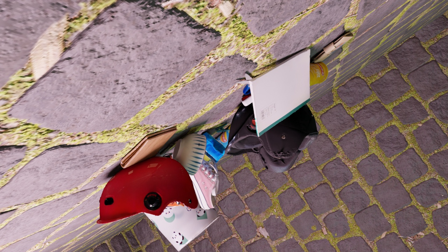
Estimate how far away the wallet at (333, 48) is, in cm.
94.2
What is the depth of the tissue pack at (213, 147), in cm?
106.1
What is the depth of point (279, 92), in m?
0.782
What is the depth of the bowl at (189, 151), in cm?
87.8
